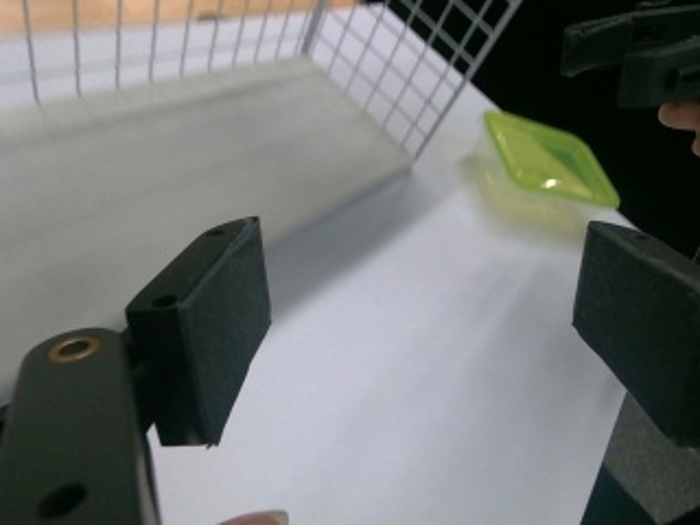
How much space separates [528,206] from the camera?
48.8 cm

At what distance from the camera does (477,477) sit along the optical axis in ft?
0.92

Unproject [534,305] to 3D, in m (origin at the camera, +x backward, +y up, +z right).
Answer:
(-0.398, -0.037, 0.160)

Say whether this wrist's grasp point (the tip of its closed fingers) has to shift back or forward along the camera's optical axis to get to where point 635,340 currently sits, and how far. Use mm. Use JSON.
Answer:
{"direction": "back", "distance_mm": 20}

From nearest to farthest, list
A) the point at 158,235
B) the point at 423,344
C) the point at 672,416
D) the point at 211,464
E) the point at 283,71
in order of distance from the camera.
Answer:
the point at 672,416 → the point at 211,464 → the point at 158,235 → the point at 423,344 → the point at 283,71

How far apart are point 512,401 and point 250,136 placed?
0.889 feet

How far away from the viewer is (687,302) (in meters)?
0.07

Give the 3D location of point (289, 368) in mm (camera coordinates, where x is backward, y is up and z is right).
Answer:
(-279, -62, -34)

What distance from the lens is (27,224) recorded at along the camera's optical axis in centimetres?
25.6

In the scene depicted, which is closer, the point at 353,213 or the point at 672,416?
the point at 672,416

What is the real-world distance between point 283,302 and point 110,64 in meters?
0.23

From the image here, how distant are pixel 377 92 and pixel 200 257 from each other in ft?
1.48

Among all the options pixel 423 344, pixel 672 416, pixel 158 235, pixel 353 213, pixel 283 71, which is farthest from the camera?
pixel 283 71

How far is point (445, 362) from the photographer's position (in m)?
0.33

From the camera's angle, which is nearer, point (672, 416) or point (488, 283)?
point (672, 416)

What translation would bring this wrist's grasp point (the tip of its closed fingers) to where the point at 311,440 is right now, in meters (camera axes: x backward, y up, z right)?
(-0.152, -0.101, -0.034)

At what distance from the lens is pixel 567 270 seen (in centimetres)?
44.9

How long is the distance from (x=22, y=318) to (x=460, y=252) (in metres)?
0.30

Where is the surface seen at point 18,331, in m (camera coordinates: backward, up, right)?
(-0.225, -0.031, -0.148)

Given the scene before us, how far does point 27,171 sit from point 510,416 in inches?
12.94

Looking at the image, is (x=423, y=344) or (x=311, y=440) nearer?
(x=311, y=440)

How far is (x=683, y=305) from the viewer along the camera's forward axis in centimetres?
7.5

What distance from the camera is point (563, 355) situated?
376mm

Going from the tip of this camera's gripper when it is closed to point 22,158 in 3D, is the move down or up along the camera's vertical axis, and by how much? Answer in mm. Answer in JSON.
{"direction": "up", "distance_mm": 53}

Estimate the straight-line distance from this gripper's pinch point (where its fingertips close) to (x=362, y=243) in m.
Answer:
0.25

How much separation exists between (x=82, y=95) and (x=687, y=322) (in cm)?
35.5

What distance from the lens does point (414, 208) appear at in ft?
1.34
